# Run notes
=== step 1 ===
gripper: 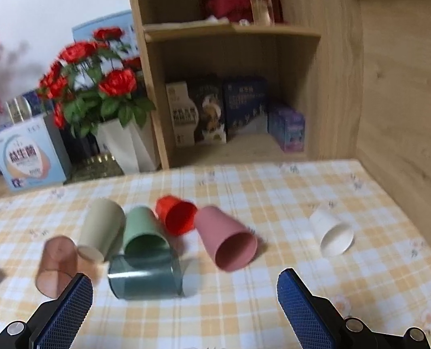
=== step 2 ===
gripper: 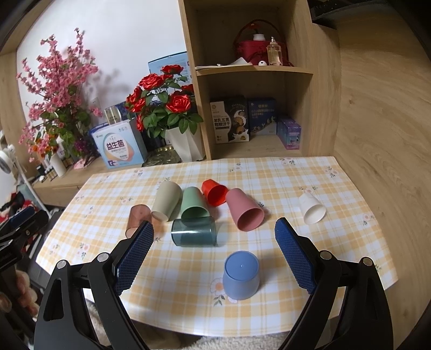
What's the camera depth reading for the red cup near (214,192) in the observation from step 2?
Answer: Roughly 0.472 m.
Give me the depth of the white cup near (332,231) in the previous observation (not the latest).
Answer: Roughly 0.382 m.
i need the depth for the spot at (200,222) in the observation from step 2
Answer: Roughly 0.356 m.
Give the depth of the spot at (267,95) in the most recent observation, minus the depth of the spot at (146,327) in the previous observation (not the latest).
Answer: 0.517 m.
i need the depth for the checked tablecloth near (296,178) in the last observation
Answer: Roughly 0.524 m.
